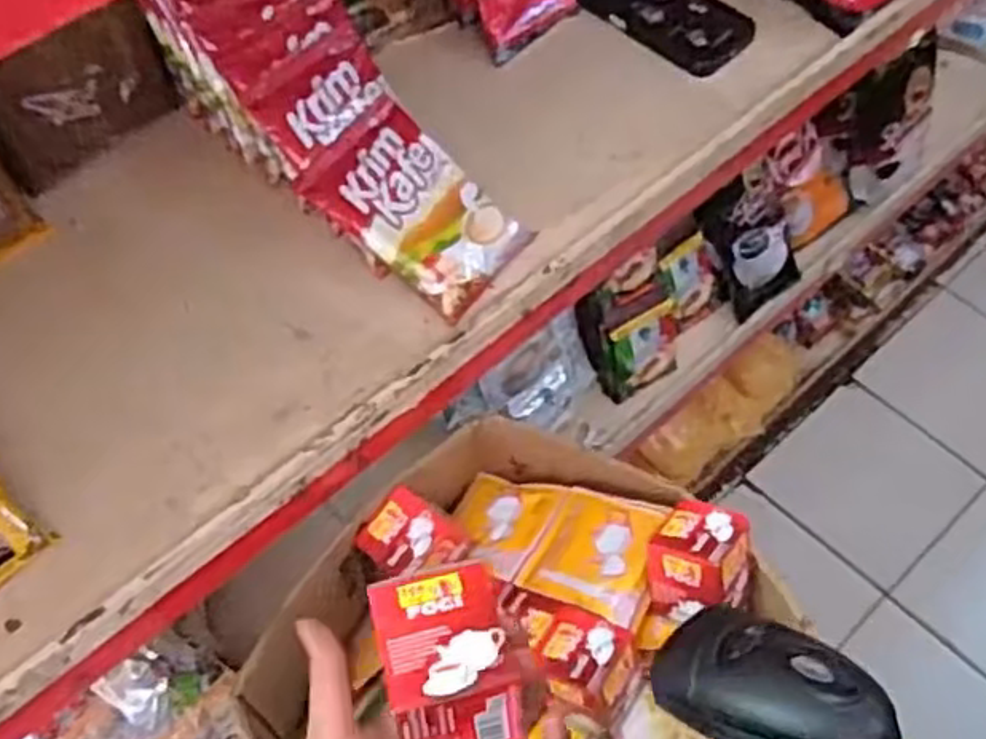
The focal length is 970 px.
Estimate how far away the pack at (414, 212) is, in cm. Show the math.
Endpoints: (346, 150), (490, 284)
True size ≈ 14.5 cm
Size in pixels = √((490 - 346)² + (284 - 150)²) = 197 px
Depth = focal length × true size / size in pixels = 970 × 14.5 / 197 = 71.4 cm
